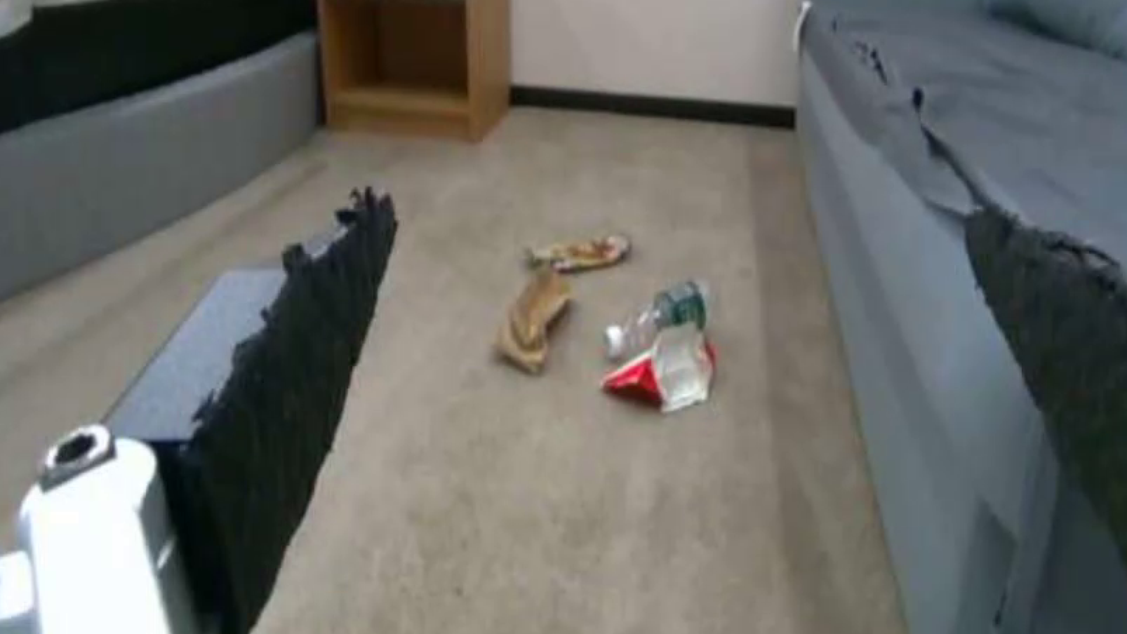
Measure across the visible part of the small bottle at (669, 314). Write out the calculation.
Actual size: about 15.9 cm
Edges: (605, 339), (709, 299)
Size in pixels = sqrt((709 - 605)^2 + (339 - 299)^2) = 111 px
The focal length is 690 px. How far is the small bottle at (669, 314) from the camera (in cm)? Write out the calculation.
Depth = focal length * actual size / size in pixels = 690 * 15.9 / 111 = 98.8 cm
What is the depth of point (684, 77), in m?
1.93
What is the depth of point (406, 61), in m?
1.98
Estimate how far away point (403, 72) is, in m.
1.99
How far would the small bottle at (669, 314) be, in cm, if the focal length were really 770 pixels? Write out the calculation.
Depth = focal length * actual size / size in pixels = 770 * 15.9 / 111 = 110.3 cm
